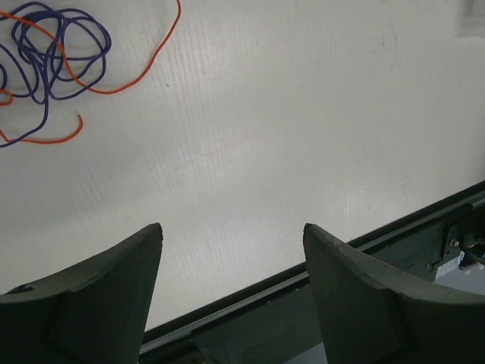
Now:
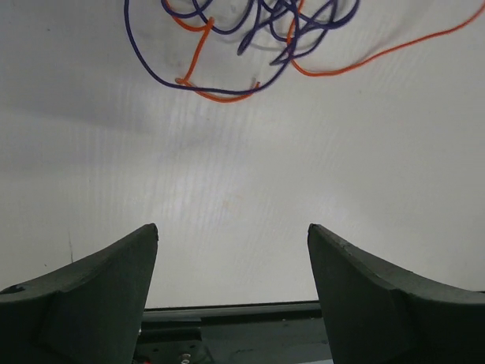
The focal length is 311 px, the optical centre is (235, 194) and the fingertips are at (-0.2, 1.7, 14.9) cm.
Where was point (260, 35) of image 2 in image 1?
[56, 85]
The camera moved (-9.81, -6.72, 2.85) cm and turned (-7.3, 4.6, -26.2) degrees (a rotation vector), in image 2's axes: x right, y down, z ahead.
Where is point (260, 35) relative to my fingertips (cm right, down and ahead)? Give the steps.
Match in image 1: (56, 85)
Lens distortion: small
With the camera's turn undone = (56, 85) rotated by (7.3, -4.6, 26.2) degrees = (93, -51)
Parallax in x = 93 - 260 = -167 px
Pixels from centre = 93 - 235 = -142 px
Depth = (focal length · move right - pixels from centre · move ahead) / parallax = (311 · (-9.81) - (-142) · 2.85) / (-167) = (-3050.91 - (-404.7)) / (-167) = -2646.21 / (-167) = 15.8 cm
Right of the camera = (x - centre x) · depth / focal length = (260 - 235) · 15.8 / 311 = 1.3 cm
Down from the camera = (y - centre y) · depth / focal length = (35 - 194) · 15.8 / 311 = -8.1 cm
From the fingertips = (right, down, depth) - fingertips = (1.3, -8.1, 15.8) - (-0.2, 1.7, 14.9) = (1.5, -9.8, 0.9) cm
Between the fingers? no
